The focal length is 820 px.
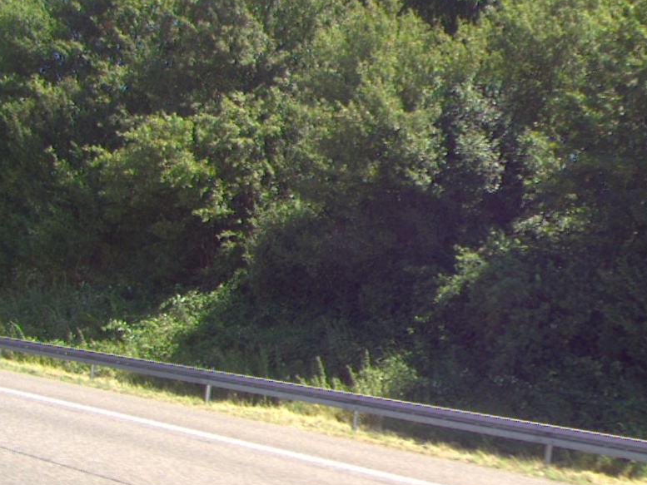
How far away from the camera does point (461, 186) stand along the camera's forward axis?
1977cm

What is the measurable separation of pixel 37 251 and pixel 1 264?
2370mm

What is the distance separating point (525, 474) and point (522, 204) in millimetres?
11137

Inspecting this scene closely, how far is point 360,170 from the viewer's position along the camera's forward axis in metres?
20.0

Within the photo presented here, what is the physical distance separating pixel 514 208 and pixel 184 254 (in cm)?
1143

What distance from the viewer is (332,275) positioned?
75.5ft

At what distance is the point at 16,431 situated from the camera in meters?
10.9

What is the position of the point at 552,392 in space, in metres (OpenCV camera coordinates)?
(4.78, 2.98, 16.58)

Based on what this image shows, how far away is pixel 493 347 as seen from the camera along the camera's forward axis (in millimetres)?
19110

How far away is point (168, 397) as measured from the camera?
18.4m

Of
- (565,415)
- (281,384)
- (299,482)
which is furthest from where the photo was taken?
(281,384)

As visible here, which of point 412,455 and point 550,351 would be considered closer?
point 412,455

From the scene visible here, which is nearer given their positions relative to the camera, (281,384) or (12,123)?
(281,384)

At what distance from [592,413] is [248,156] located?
46.5 feet

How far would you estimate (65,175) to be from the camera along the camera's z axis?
2961 cm

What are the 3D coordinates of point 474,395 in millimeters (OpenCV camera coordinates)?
(3242, 3157, 17309)

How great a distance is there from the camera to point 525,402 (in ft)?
54.7

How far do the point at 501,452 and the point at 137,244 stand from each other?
18.3 m

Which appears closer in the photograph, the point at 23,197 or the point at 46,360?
the point at 46,360

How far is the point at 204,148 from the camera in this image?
26228 mm

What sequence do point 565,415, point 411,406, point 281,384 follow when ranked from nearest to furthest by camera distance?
point 565,415
point 411,406
point 281,384

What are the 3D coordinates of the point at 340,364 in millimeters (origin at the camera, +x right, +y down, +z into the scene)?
(426, 2855, 19897)

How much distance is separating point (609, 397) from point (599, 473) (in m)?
2.53
